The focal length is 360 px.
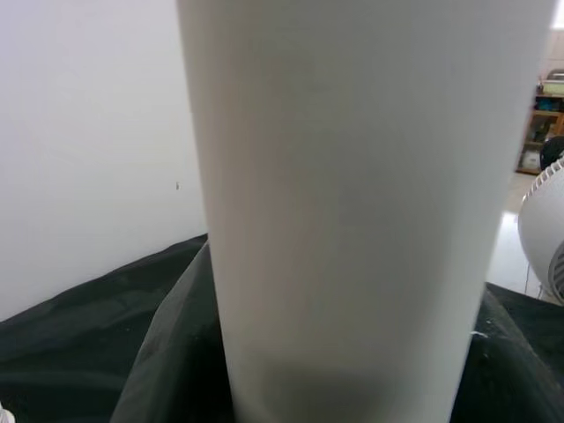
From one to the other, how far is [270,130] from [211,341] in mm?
39

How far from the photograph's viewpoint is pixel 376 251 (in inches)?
2.15

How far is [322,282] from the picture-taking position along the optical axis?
0.057 m

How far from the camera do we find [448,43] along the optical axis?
4.6cm

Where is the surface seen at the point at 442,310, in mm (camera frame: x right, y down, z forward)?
(27, 17, 60)

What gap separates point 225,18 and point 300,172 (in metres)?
0.022

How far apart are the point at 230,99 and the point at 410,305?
0.141 feet

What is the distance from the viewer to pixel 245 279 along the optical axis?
2.46 inches

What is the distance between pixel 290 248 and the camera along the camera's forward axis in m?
0.057

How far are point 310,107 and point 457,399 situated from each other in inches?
2.46

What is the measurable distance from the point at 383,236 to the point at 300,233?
0.013m

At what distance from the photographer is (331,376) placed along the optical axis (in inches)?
2.50

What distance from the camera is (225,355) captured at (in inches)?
2.60

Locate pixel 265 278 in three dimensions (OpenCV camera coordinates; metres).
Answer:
(-0.003, 0.011, 0.060)

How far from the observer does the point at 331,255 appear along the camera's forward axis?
55mm

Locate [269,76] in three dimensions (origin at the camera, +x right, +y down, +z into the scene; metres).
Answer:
(-0.002, -0.018, 0.048)

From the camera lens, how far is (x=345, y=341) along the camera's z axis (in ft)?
0.199

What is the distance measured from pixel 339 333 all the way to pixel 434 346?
0.058ft
